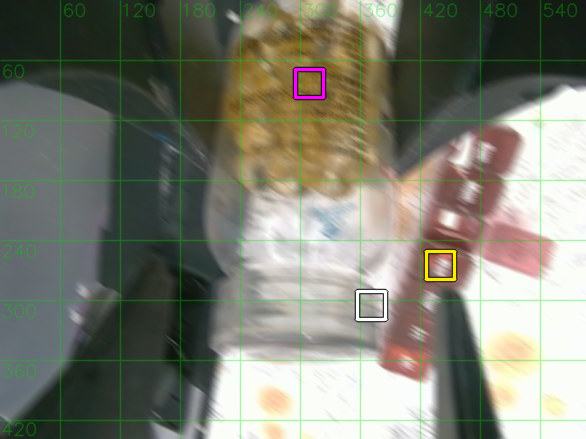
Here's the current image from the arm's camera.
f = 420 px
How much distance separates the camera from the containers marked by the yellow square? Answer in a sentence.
Relative to the camera, the containers marked by the yellow square sits at a depth of 29.1 cm.
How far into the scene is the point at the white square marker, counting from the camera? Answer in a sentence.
From the lens, the point at the white square marker is about 8.9 cm away.
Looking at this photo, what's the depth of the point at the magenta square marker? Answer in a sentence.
In camera coordinates, the point at the magenta square marker has a depth of 10.1 cm.
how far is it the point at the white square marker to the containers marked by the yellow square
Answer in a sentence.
The real-world distance between the point at the white square marker and the containers marked by the yellow square is approximately 22.0 cm.
